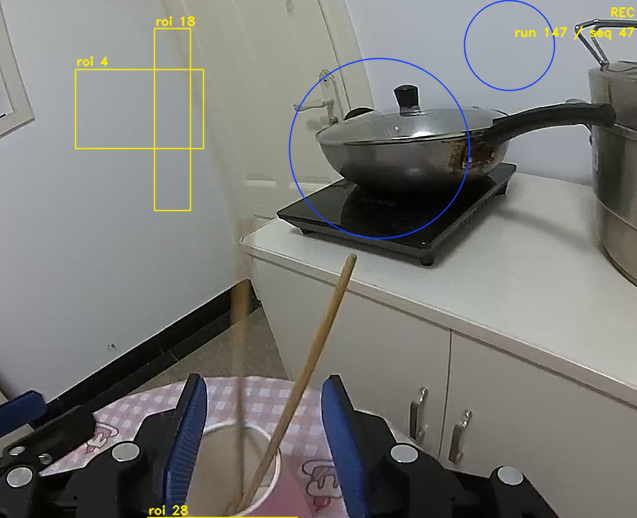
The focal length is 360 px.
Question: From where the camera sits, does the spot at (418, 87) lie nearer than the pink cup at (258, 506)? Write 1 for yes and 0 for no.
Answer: 0

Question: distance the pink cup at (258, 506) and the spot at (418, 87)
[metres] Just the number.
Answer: 0.824

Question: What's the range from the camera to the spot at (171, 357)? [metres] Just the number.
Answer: 1.610

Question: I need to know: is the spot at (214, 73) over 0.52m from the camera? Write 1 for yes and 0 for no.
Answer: 1

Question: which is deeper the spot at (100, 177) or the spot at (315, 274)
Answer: spot at (100, 177)

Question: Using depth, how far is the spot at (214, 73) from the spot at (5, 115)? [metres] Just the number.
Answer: 0.885

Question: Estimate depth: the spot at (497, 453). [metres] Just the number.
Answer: 0.359

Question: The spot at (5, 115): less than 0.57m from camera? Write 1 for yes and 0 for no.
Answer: 0

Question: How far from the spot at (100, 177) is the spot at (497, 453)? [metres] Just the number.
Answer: 1.584

